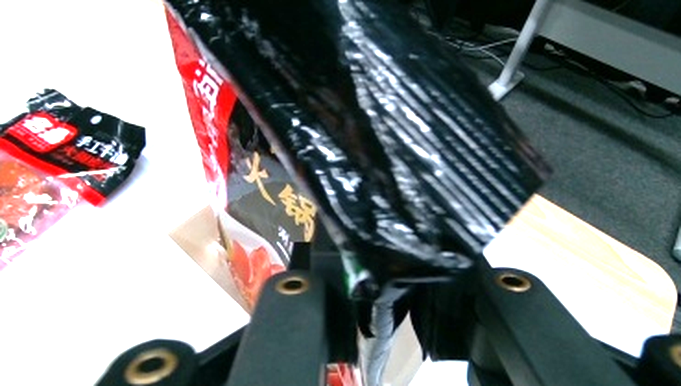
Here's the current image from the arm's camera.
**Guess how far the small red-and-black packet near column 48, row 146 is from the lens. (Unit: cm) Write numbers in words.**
twenty-nine centimetres

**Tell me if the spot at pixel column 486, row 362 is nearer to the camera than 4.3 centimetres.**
no

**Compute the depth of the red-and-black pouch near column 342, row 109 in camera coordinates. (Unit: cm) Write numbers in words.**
six centimetres

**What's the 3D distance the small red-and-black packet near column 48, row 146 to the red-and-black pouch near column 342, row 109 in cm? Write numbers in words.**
thirty-two centimetres

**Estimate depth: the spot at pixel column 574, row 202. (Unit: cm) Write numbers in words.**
one hundred twenty-six centimetres

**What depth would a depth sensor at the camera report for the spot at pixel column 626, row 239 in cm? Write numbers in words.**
one hundred twenty centimetres

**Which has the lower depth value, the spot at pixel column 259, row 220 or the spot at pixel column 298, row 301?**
the spot at pixel column 298, row 301

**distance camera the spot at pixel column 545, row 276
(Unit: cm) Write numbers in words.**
twenty-eight centimetres

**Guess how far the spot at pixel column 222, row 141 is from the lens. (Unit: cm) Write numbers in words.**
fifteen centimetres

